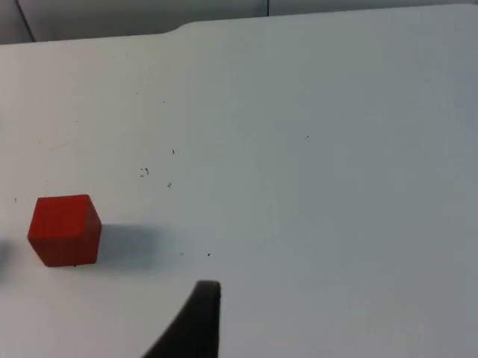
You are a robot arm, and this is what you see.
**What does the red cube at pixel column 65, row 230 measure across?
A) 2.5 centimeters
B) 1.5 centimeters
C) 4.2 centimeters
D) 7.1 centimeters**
D)

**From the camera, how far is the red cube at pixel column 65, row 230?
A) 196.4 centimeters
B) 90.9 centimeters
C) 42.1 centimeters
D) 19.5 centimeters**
C)

